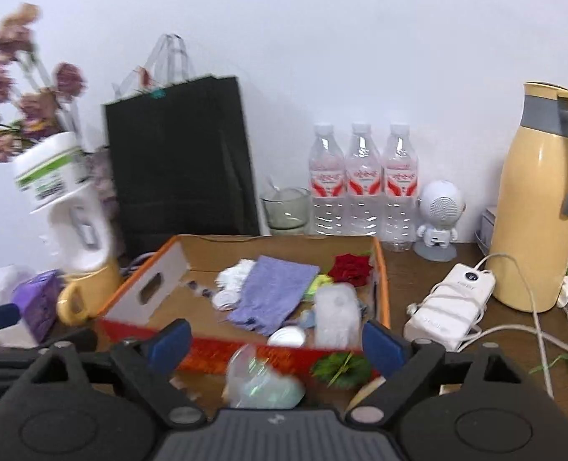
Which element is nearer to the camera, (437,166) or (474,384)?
(474,384)

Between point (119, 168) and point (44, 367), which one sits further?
point (119, 168)

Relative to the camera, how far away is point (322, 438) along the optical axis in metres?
0.05

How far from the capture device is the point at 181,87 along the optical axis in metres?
0.43

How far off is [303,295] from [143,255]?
0.29 meters

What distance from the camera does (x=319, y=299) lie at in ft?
0.98

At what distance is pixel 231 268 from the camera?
18.89 inches

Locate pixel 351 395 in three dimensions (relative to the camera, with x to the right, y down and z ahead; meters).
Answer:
(0.068, 0.163, 0.271)

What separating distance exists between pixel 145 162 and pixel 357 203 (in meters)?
0.37

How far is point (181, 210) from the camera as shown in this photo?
0.51 meters

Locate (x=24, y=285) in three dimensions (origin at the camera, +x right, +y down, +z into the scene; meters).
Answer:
(-0.431, 0.083, 0.374)

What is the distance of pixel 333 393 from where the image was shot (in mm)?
276

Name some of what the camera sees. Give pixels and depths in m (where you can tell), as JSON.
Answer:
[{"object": "green leafy sprig", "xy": [340, 367], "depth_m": 0.260}, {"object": "frosted plastic bottle", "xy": [335, 317], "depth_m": 0.275}, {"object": "small white round lid", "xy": [286, 337]}, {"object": "purple cloth", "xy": [272, 293], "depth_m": 0.409}, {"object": "clear crumpled wrapper", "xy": [260, 381]}]

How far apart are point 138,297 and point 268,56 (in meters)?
0.44

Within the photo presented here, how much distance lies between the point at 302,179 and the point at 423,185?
0.22 m

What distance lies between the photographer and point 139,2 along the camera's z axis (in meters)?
0.45

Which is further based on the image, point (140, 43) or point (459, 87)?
point (140, 43)

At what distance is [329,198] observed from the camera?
20.15 inches
